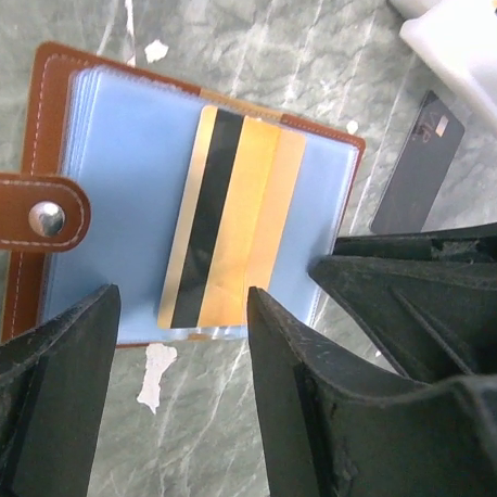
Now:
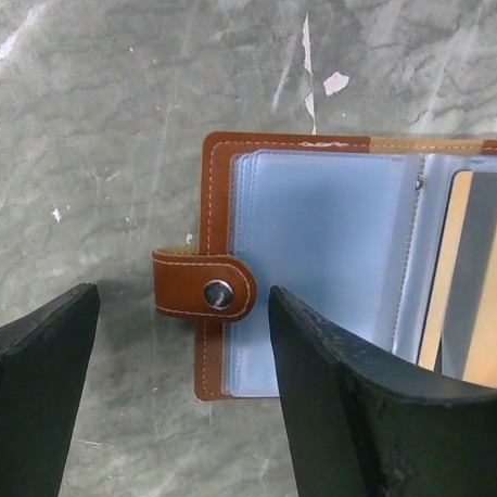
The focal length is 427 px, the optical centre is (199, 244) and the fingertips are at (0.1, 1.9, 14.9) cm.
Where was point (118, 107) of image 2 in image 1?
out of view
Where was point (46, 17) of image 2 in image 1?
out of view
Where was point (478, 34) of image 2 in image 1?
[268, 31]
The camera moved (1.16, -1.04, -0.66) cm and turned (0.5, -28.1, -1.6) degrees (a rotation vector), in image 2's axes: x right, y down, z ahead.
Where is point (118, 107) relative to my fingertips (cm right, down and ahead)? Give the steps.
Match in image 1: out of view, so can't triangulate
Depth ≈ 13.9 cm
Right of the camera = (x − centre x) × depth / focal length = (118 − 199) × 13.9 / 427 = -2.6 cm
Down from the camera = (y − centre y) × depth / focal length = (107 − 244) × 13.9 / 427 = -4.5 cm
From the fingertips = (right, down, depth) − fingertips = (-2.6, -4.5, 13.9) − (0.1, 1.9, 14.9) = (-2.7, -6.4, -1.0) cm
Between the fingers? no
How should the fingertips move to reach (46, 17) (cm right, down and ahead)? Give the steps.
Match in image 1: out of view, so can't triangulate
Depth ≈ 13.0 cm
Right of the camera = (x − centre x) × depth / focal length = (46 − 199) × 13.0 / 427 = -4.7 cm
Down from the camera = (y − centre y) × depth / focal length = (17 − 244) × 13.0 / 427 = -6.9 cm
From the fingertips = (right, down, depth) − fingertips = (-4.7, -6.9, 13.0) − (0.1, 1.9, 14.9) = (-4.8, -8.8, -1.9) cm
Between the fingers? no
